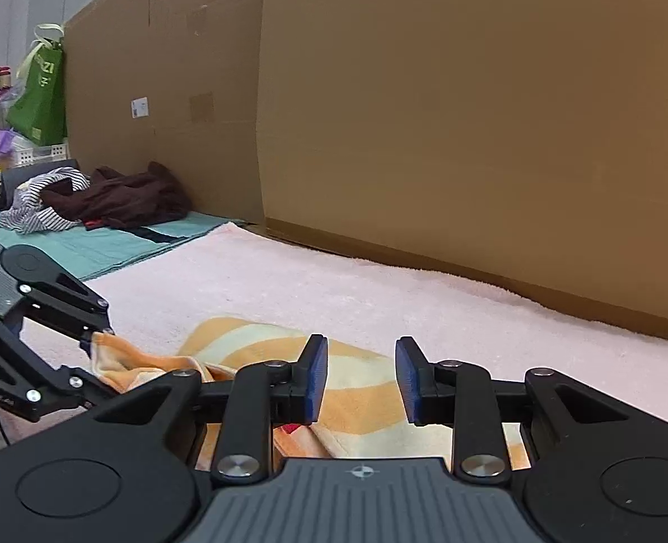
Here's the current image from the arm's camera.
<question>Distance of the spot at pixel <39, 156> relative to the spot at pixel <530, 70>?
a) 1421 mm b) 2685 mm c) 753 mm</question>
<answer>a) 1421 mm</answer>
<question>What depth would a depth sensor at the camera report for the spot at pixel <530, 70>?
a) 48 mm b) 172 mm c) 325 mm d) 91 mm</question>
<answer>c) 325 mm</answer>
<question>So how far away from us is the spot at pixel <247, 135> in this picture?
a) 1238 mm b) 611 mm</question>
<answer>b) 611 mm</answer>
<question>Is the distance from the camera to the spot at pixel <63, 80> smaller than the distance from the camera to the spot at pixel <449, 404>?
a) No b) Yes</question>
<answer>a) No</answer>
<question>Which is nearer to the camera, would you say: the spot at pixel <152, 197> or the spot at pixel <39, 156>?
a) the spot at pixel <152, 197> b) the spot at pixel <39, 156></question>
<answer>a) the spot at pixel <152, 197></answer>
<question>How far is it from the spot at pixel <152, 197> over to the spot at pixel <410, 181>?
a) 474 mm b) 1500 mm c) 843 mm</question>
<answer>a) 474 mm</answer>
